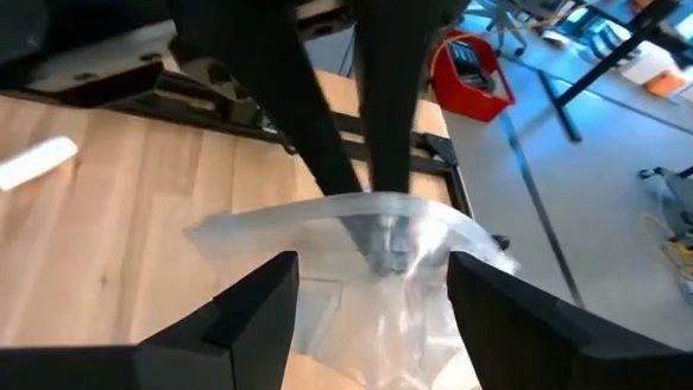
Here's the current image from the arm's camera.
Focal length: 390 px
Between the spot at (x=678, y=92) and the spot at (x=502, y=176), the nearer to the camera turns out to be the spot at (x=502, y=176).
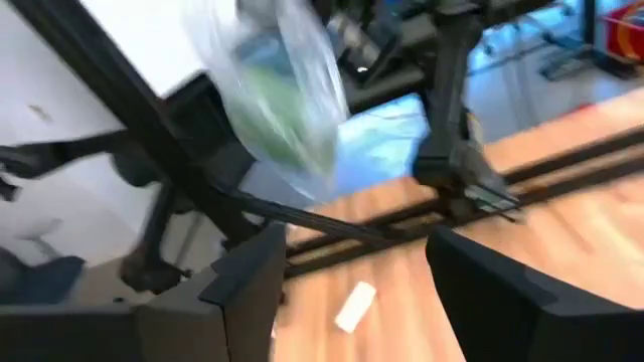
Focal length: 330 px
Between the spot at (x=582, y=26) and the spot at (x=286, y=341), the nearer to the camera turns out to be the spot at (x=286, y=341).
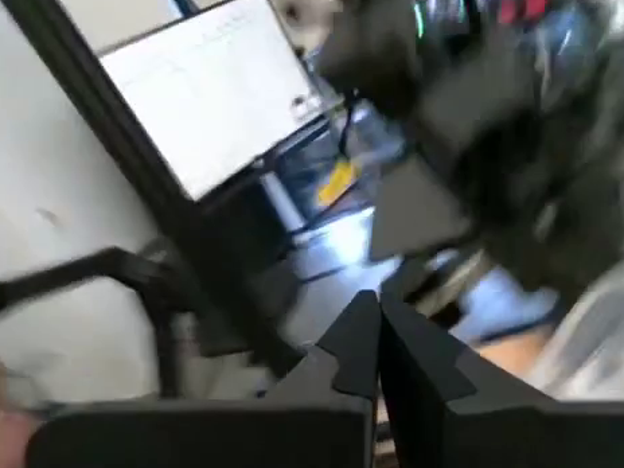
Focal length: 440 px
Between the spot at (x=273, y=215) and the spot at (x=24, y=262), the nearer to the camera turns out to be the spot at (x=24, y=262).
